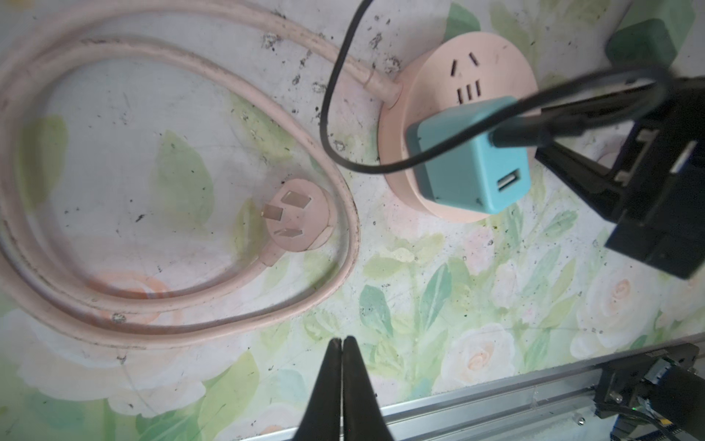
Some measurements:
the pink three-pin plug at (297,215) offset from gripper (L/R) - left by 2.1 cm
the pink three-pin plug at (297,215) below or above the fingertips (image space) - above
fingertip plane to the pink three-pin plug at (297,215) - 4.8 cm
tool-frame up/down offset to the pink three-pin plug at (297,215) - up by 3.1 cm
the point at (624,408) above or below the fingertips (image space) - below
